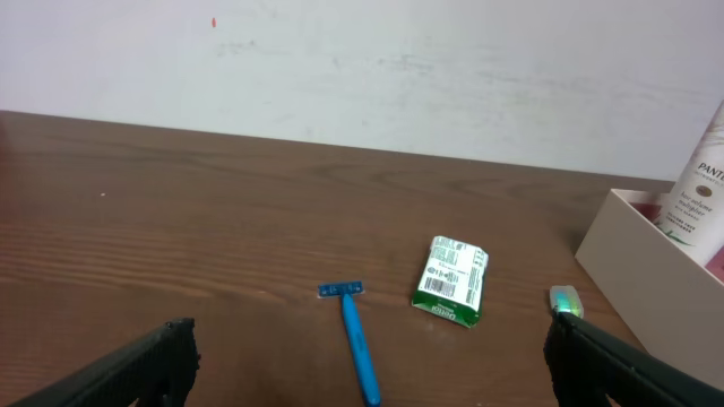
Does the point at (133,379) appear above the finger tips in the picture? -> no
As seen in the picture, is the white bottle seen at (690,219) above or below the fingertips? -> above
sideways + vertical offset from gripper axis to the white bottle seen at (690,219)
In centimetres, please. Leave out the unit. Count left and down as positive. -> [-27.2, 7.3]
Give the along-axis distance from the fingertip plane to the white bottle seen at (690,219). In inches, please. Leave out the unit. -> 7.8
